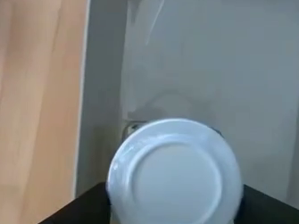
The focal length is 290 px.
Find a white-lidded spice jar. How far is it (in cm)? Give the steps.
Pixel: (173, 184)
Edge pixels: (111, 204), (238, 166)
Size in pixels = sqrt((238 - 111)^2 + (204 - 166)^2) = 133 px
Physical size: about 4.3 cm
Distance from the camera = focal length * physical size / size in pixels = 290 * 4.3 / 133 = 9.4 cm
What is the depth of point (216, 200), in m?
0.09
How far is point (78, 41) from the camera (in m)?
0.20
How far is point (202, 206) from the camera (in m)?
0.09
